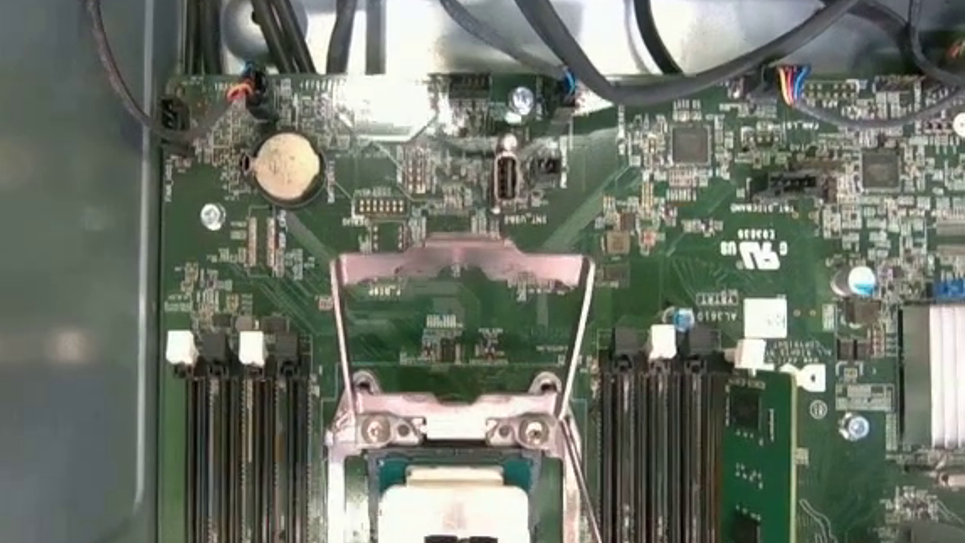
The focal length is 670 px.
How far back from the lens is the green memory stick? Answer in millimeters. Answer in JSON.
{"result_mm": 177}
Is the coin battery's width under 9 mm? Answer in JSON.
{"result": false}
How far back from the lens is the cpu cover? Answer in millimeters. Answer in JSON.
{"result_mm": 201}
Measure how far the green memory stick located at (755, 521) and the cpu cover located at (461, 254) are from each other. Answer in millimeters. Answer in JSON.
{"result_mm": 109}
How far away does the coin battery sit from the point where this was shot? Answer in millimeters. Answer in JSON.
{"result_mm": 198}
